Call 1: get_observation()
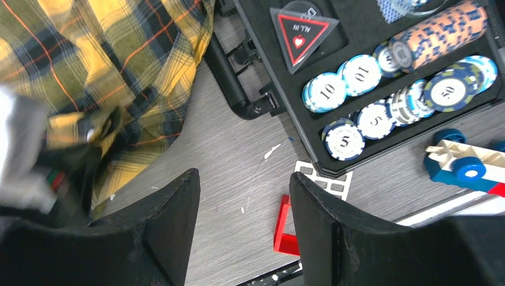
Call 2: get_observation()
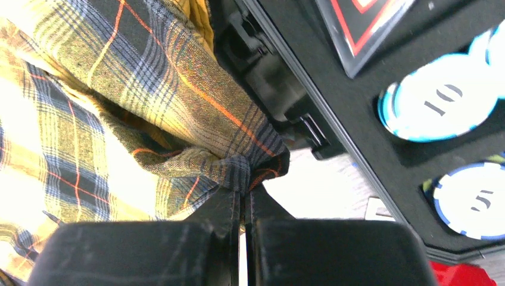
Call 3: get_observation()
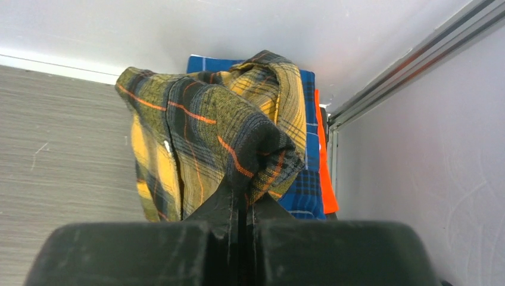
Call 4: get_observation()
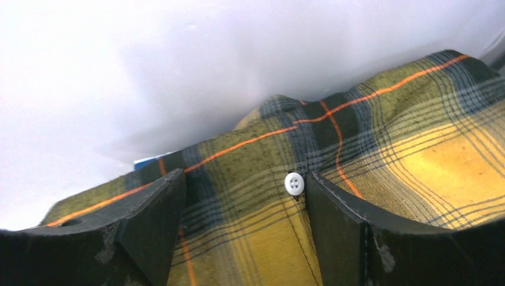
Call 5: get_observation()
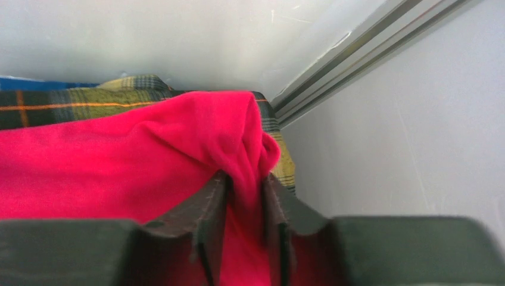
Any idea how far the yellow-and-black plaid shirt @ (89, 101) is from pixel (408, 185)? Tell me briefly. 10.3 inches
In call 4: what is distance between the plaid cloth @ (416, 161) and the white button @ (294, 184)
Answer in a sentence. I get 3.2 inches.
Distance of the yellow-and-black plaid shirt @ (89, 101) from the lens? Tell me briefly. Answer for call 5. 7.1 inches.
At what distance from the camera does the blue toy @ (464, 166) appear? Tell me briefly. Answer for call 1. Depth: 10.3 inches.
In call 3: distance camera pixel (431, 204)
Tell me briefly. Close to 13.1 inches.
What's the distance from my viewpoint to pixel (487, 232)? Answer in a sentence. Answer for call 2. Pixel (487, 232) sits about 5.0 inches away.
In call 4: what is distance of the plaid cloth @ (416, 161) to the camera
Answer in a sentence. The plaid cloth @ (416, 161) sits about 6.3 inches away.
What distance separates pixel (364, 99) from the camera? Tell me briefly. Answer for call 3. 19.1 inches, roughly.
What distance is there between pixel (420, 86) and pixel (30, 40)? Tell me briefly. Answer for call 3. Somewhere around 26.0 inches.
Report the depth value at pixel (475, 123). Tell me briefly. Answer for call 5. Around 6.9 inches.
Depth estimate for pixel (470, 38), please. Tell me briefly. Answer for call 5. About 7.0 inches.
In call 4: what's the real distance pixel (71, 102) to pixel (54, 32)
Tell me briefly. Roughly 2.0 inches.
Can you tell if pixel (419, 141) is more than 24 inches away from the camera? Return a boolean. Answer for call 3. false
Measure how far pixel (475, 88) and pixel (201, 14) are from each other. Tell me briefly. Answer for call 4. 7.1 inches
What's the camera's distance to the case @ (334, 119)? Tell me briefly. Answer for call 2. Around 5.0 inches.
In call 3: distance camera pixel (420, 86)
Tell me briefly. 15.0 inches from the camera.
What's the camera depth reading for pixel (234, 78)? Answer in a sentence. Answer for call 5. I'd estimate 11.3 inches.
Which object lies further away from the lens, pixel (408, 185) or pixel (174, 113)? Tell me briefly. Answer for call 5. pixel (408, 185)
